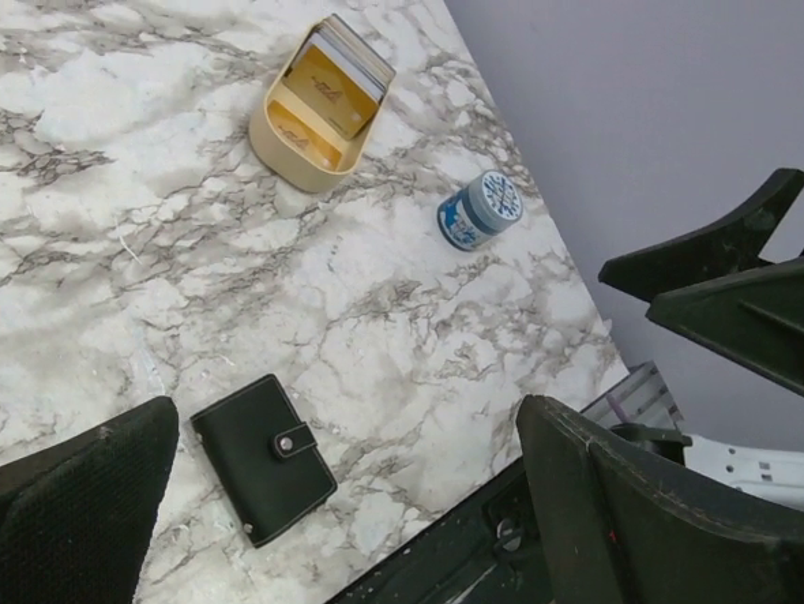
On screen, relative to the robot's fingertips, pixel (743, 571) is lower.
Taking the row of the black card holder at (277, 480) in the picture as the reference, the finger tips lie above it.
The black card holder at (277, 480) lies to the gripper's left.
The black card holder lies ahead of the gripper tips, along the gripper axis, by 113mm.
